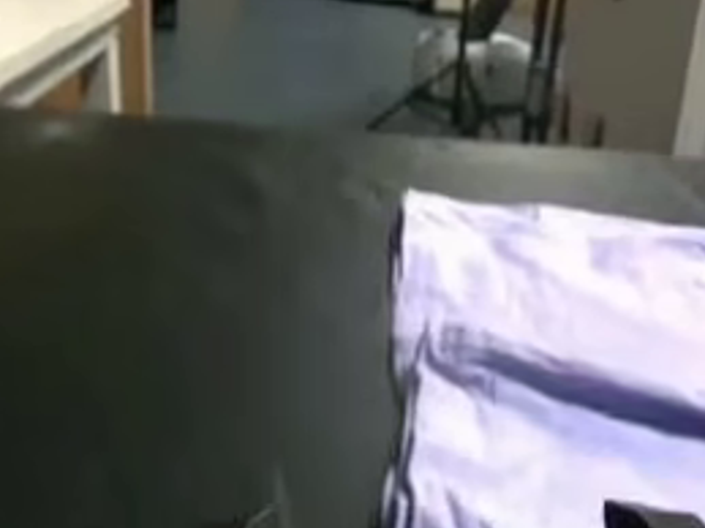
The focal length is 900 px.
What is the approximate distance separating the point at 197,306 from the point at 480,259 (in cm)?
13.1

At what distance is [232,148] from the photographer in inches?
22.33

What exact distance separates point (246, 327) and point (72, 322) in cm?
6.9

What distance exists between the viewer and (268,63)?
4.36 metres

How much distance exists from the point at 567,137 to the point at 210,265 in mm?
1606

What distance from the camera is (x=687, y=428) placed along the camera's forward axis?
0.987 ft

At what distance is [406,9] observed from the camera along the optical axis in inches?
235.04

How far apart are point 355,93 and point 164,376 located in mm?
3699

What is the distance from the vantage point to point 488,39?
3.83 m

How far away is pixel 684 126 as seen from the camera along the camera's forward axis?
1.30 meters

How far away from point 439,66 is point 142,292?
3614 mm

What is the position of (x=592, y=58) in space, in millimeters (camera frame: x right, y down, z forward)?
(469, -398, 1735)

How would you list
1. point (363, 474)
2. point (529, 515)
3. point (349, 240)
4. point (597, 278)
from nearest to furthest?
point (529, 515), point (363, 474), point (597, 278), point (349, 240)

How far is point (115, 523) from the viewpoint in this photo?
0.26 meters

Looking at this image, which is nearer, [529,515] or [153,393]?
[529,515]

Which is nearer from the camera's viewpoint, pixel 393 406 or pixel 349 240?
pixel 393 406

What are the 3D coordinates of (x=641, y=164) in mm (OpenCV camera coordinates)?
(193, -66, 589)

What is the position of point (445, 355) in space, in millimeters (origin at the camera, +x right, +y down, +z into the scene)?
(35, 35, 335)

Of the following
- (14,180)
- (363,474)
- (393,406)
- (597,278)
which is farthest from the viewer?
(14,180)

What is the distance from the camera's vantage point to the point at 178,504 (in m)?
0.27

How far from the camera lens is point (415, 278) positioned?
396 millimetres

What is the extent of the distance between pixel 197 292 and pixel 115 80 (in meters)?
0.84

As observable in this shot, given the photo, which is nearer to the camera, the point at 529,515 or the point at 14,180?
the point at 529,515
